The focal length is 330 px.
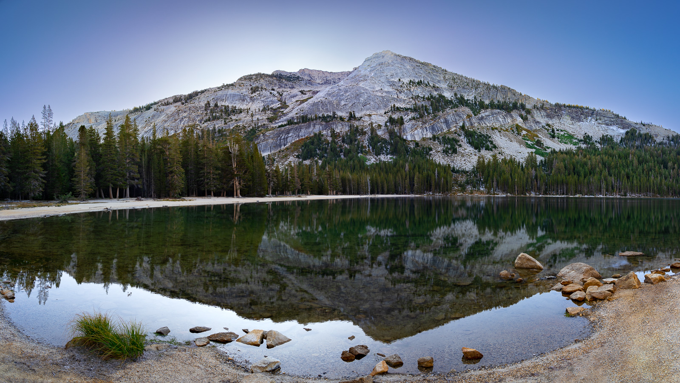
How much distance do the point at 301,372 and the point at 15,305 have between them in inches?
342

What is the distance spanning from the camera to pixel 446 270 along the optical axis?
1520 centimetres

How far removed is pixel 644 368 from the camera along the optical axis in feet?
19.1

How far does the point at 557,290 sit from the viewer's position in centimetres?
1259

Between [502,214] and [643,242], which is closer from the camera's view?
[643,242]

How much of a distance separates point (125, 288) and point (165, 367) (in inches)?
261

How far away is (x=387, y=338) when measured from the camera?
26.8 ft

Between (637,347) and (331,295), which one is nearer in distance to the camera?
(637,347)

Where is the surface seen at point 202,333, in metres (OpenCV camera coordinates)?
(-3.40, 3.50, 8.05)

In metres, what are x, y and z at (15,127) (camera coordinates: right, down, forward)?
(-74.56, -14.72, 75.12)

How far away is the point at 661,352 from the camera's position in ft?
20.7

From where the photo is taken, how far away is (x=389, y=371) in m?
6.51

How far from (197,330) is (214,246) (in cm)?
1124

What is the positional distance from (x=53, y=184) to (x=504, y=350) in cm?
7191

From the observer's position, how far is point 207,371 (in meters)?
6.03

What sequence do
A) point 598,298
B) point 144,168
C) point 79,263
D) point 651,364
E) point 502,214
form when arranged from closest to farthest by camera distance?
point 651,364 → point 598,298 → point 79,263 → point 502,214 → point 144,168

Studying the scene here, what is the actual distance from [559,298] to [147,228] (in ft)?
85.6

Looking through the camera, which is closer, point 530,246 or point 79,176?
point 530,246

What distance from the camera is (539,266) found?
15898 mm

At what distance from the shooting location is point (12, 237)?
1958 centimetres

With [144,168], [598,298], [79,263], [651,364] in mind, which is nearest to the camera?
[651,364]

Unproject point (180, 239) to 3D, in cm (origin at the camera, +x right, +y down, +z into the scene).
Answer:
(-997, 301, 2041)

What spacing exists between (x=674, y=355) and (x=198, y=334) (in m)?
9.90
